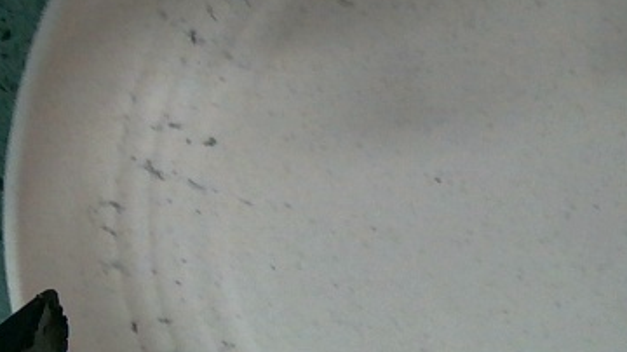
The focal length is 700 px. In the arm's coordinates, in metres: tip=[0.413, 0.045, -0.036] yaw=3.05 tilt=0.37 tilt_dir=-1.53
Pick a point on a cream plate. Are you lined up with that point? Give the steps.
Cream plate: pixel (436, 53)
Going straight down, the gripper lands at: (333, 228)
Error right in the picture: about 0.021 m
Error up in the picture: about 0.038 m
Picture right, in the arm's axes = (cos(yaw), sin(yaw)) = (cos(3.05), sin(3.05)) = (-0.996, 0.091)
Picture up, in the arm's axes = (-sin(yaw), cos(yaw)) = (-0.091, -0.996)
Move = error right * picture right + error up * picture up = 0.021 * (-0.996, 0.091) + 0.038 * (-0.091, -0.996) = (-0.024, -0.036) m
Goal = tip + move = (0.413, 0.045) + (-0.024, -0.036) = (0.389, 0.009) m
Distance to move = sqrt((-0.024)^2 + (-0.036)^2) = 0.043 m
Lined up (within 0.02 m)? 0.043 >= 0.02, so no
